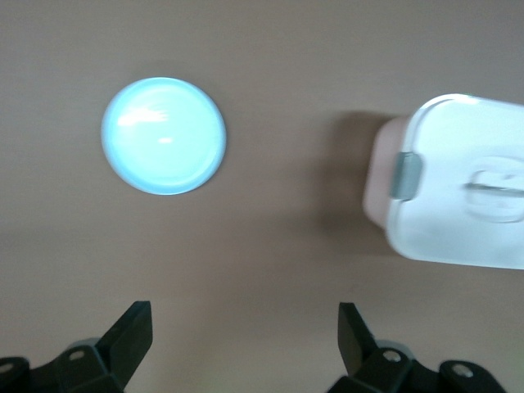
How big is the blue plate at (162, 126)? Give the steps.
Actual span ≈ 19.2 cm
Edges: (101, 136), (225, 136)
Span in pixels = 225 - 101 = 124 px
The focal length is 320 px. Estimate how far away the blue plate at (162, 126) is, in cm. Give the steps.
Distance from the camera = focal length * actual span / span in pixels = 320 * 19.2 / 124 = 49.5 cm
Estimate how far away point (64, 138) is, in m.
0.499
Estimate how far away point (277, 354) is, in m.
0.630
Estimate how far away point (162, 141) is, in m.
0.517
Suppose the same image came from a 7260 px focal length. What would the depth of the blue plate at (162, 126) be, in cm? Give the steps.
Distance from the camera = focal length * actual span / span in pixels = 7260 * 19.2 / 124 = 1124.1 cm
